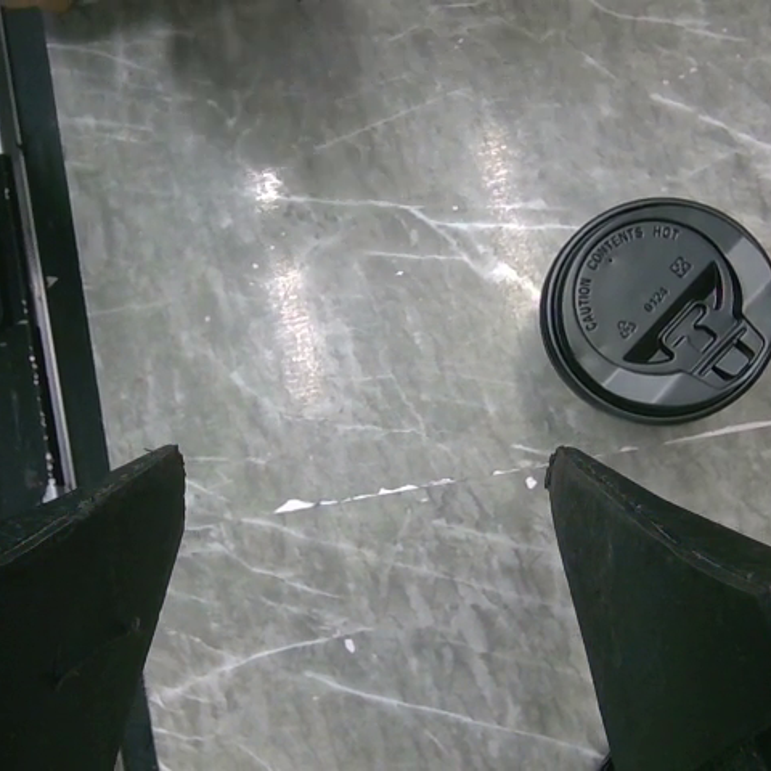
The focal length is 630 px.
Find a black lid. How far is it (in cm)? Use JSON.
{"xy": [660, 296], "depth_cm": 24.2}
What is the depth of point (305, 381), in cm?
38.2
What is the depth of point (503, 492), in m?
0.361
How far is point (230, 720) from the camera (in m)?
0.380
